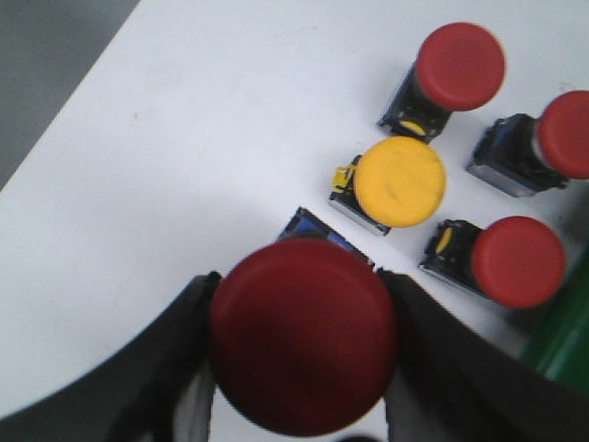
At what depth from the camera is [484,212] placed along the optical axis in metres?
0.280

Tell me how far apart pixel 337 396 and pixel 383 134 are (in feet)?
0.664

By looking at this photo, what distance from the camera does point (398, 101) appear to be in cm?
24.1

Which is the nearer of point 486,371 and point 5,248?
point 486,371

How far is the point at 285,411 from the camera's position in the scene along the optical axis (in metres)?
0.101

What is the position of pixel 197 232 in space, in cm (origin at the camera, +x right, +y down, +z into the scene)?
(-5.3, 0.6, 27.1)

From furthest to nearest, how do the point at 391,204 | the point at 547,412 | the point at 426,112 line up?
the point at 426,112 → the point at 391,204 → the point at 547,412

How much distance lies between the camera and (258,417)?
0.102 metres

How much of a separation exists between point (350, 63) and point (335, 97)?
0.86 inches

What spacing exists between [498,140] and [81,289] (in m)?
0.231

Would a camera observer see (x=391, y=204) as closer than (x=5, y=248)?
Yes

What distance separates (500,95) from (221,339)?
245 mm

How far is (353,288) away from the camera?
0.335 feet

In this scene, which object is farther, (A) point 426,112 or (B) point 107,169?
(B) point 107,169

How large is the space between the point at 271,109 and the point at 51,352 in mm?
173

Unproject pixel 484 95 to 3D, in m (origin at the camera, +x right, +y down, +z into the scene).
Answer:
(0.080, -0.053, 0.206)

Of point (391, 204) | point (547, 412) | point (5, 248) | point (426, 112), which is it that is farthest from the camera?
point (5, 248)

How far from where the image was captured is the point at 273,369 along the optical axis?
101mm

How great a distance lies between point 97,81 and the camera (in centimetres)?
27.1

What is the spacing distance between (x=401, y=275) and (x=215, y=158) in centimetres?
17.5

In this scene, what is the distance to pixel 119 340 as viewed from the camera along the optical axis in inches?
10.48

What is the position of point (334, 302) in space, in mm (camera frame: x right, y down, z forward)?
(8, 17, 101)

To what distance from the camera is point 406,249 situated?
277 millimetres
